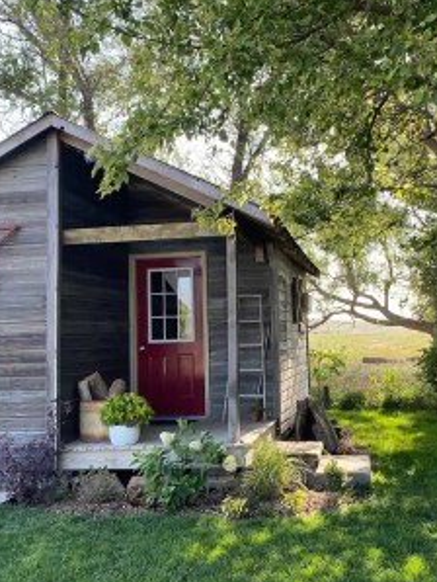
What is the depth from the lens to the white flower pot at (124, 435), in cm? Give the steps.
Opposite edges: (107, 434), (140, 434)
Real span across the view ≈ 35.7 cm
Span in pixels = 140 − 107 = 33 px
Focal length ≈ 640 px
Distance from the camera = focal length × real span ÷ span in pixels = 640 × 35.7 ÷ 33 = 692.4 cm
